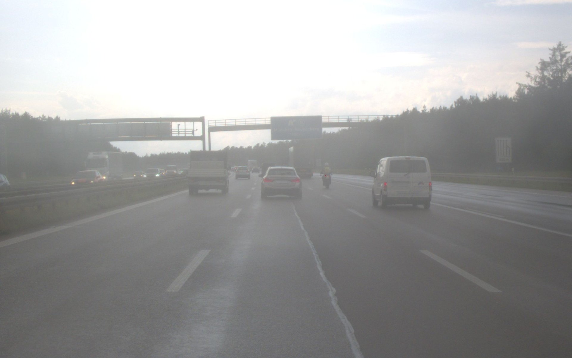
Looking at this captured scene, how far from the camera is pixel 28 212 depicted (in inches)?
1026

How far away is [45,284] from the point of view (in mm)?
13304

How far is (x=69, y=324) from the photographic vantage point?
971 centimetres

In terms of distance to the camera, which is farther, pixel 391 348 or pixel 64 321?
pixel 64 321

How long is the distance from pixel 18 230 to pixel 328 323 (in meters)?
14.8

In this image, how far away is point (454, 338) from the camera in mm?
8954

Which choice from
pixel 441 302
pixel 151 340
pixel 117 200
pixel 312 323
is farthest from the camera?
pixel 117 200

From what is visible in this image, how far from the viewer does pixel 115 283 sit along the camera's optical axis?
43.6 feet

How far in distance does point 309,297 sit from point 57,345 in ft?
12.6

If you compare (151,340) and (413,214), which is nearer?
(151,340)

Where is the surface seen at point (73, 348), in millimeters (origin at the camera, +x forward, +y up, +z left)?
(8567, -1440, 1769)

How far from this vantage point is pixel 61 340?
30.0ft

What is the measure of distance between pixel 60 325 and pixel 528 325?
447cm

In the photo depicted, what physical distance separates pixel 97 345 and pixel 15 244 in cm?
1176

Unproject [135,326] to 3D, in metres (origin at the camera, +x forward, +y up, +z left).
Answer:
(9.90, -1.45, 1.44)

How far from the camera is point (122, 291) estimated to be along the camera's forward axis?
12.4m

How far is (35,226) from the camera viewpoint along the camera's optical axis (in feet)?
80.3

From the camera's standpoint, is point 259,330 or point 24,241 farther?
point 24,241

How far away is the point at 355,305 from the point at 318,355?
3131 millimetres

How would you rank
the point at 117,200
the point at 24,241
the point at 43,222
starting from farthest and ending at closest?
the point at 117,200
the point at 43,222
the point at 24,241

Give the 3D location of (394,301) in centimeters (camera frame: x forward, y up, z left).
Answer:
(1151, -141, -124)

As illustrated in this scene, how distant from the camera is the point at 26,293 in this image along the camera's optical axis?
12.6m

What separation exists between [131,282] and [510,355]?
643cm
